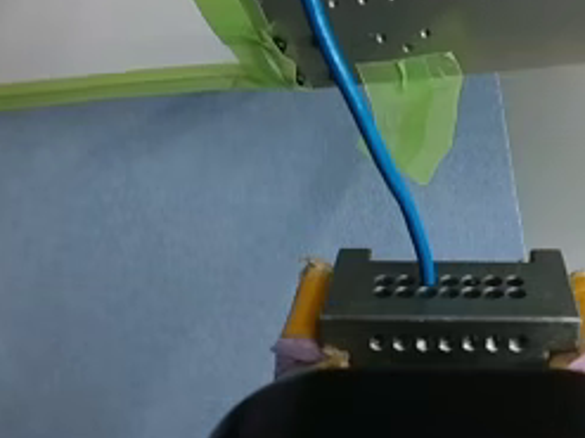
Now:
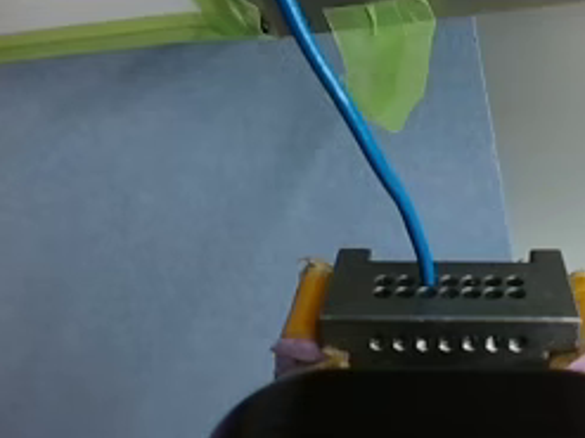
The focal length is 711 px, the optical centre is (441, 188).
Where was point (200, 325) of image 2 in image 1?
[222, 360]
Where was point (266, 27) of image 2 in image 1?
[301, 79]
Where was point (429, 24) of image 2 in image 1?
[457, 79]
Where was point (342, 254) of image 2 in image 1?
on the gripper
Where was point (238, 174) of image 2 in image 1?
[264, 213]
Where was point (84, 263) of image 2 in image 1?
[113, 298]
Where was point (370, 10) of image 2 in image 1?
[400, 65]
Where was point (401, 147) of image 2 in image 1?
[423, 191]
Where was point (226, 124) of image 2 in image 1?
[255, 166]
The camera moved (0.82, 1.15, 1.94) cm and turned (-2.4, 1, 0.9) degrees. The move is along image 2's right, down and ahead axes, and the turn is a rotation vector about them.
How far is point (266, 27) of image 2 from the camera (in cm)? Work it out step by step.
Same point in image 1: (301, 79)
Lens distortion: small
Corrected for the turn = (301, 79) rotated by (2.4, -1, -0.9) degrees = (285, 50)
Disparity in y = 50 - 27 = 23 px
Pixels from centre = 50 - 188 = -138 px
Depth = (focal length * move down - pixels from centre * move ahead) / disparity = (711 * 1.15 - (-138) * 1.94) / 23 = (817.65 - (-267.72)) / 23 = 1085.37 / 23 = 47.2 cm
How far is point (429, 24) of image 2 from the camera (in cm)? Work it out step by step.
Same point in image 1: (457, 79)
Lens distortion: small
Corrected for the turn = (457, 79) rotated by (2.4, -1, -0.9) degrees = (443, 48)
Disparity in y = 48 - 24 = 24 px
Pixels from centre = 48 - 188 = -140 px
Depth = (focal length * move down - pixels from centre * move ahead) / disparity = (711 * 1.15 - (-140) * 1.94) / 24 = (817.65 - (-271.6)) / 24 = 1089.25 / 24 = 45.4 cm
